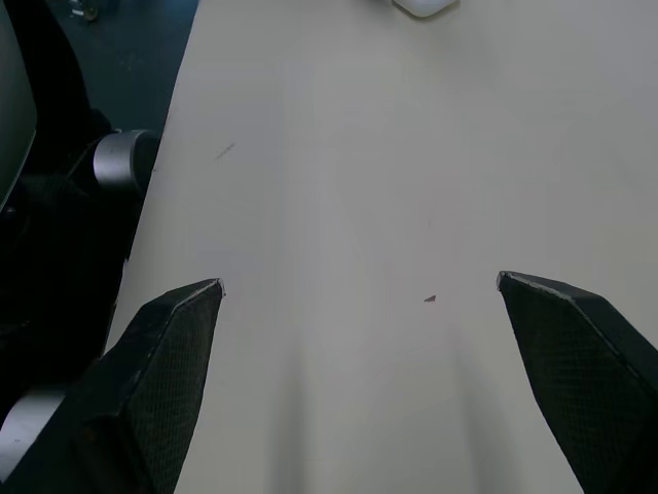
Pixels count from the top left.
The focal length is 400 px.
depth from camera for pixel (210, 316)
~94 millimetres.
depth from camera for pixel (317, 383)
~184 millimetres.
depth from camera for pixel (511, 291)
~98 millimetres.
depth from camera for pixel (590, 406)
~68 millimetres.
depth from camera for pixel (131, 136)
~363 millimetres.
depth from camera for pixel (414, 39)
~303 millimetres.
